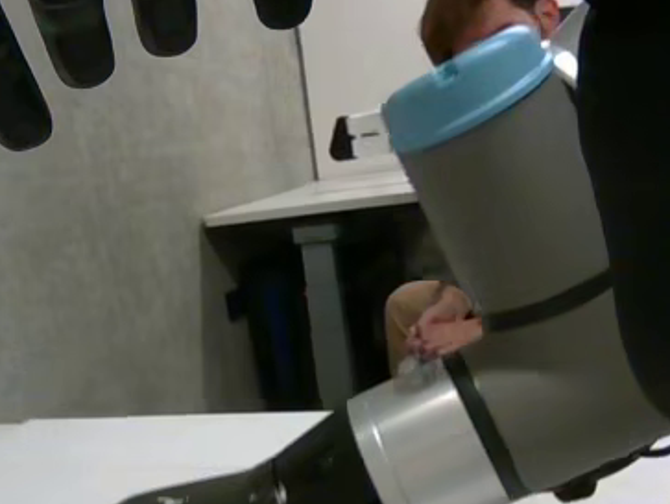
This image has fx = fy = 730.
Operator: Is the surface at <181, 235> in front of the surface at <512, 242>, as seen from the camera?
1. No 2. Yes
Robot: 1
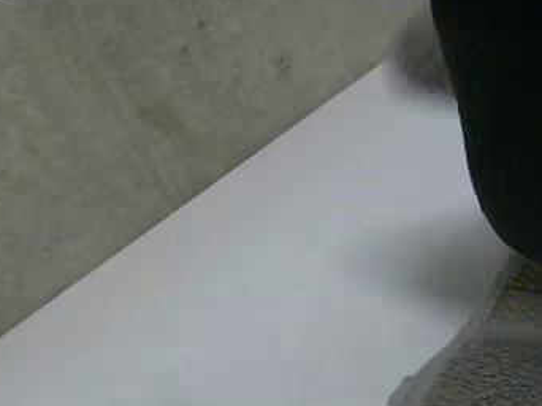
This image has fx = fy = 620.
Operator: Is the surface at <57, 341> in front of the surface at <178, 375>, as seen from the camera?
1. Yes 2. No
Robot: 2
